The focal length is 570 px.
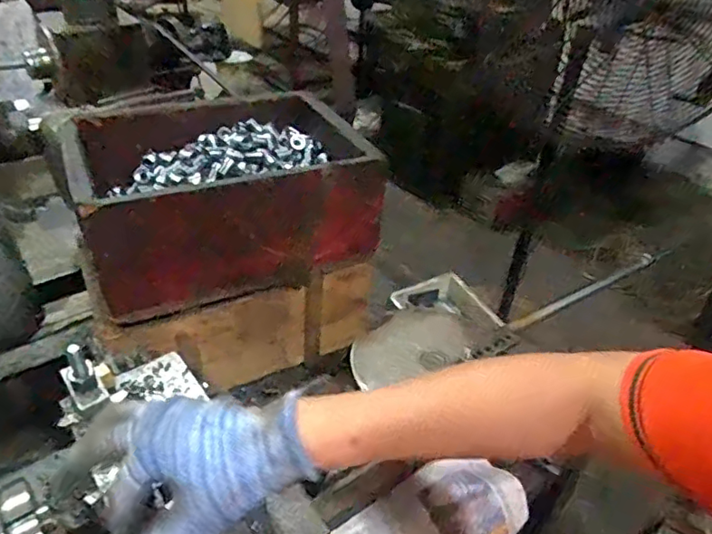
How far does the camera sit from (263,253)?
68.8 cm

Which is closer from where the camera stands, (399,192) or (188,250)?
(188,250)

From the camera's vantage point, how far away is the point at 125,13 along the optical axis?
47.68 inches

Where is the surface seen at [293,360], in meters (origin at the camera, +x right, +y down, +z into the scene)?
(-0.090, 0.135, 0.813)

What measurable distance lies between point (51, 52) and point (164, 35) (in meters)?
0.228

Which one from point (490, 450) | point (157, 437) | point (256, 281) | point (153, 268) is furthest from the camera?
point (256, 281)

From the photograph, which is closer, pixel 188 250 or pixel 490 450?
pixel 490 450

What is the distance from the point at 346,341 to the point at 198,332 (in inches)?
8.95

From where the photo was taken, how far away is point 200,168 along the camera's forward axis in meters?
0.752

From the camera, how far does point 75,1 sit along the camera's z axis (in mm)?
1157

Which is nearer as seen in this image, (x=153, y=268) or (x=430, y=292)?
(x=153, y=268)

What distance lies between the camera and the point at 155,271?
25.34 inches

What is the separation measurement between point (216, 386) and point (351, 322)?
0.209m

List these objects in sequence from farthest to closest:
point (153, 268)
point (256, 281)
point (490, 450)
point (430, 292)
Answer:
1. point (430, 292)
2. point (256, 281)
3. point (153, 268)
4. point (490, 450)

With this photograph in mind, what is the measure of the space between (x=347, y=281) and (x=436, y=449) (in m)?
0.427

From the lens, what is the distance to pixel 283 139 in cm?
78.1

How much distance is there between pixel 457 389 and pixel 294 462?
113mm

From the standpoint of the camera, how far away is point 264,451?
33.1 cm

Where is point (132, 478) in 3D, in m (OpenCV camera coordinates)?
(-0.127, 0.121, 0.323)

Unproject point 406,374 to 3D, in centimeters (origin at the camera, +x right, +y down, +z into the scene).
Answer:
(5.7, 12.2, 64.3)

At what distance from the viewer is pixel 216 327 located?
0.709 meters

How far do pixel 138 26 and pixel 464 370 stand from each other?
1121 millimetres

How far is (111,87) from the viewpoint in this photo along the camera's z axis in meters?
1.210
